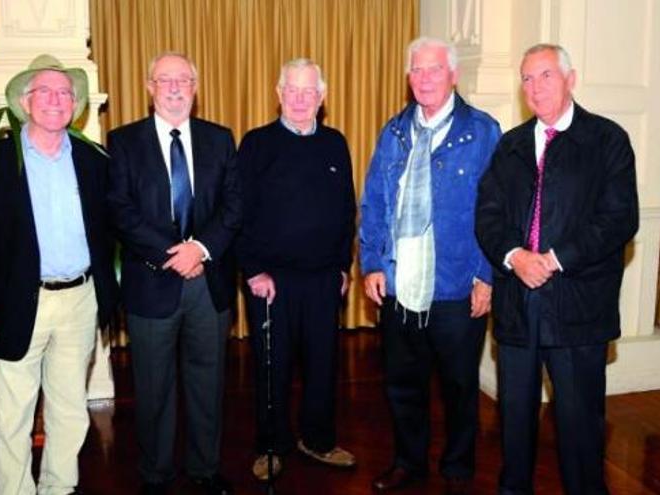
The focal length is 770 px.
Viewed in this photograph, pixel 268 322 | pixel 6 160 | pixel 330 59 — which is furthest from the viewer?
pixel 330 59

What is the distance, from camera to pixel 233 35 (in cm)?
483

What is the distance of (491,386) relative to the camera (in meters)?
3.94

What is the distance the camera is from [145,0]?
4621 mm

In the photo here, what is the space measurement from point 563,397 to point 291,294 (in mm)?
1026

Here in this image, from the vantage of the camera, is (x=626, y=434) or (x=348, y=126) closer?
(x=626, y=434)

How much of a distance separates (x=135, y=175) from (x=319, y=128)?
0.74 m

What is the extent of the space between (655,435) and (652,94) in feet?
5.39

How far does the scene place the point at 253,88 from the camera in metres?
4.90

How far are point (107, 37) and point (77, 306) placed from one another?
2.58 m

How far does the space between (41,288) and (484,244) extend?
4.70 ft

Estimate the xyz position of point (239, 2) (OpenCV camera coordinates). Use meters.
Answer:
(-0.56, -1.53, 4.80)

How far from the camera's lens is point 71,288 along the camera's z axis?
8.21ft

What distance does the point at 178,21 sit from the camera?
185 inches

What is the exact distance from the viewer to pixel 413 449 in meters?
2.88

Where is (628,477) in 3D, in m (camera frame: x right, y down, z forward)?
(1.17, 0.90, 3.04)

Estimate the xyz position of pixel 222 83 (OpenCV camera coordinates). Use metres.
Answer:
(-0.68, -1.03, 4.86)

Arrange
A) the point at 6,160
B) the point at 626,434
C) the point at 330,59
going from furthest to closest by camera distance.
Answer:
1. the point at 330,59
2. the point at 626,434
3. the point at 6,160

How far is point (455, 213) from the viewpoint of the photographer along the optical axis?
261 centimetres

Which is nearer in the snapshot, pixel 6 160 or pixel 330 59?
pixel 6 160

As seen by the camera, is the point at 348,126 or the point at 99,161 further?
the point at 348,126

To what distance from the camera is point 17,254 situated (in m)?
2.38

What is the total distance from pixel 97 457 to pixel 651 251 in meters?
2.87
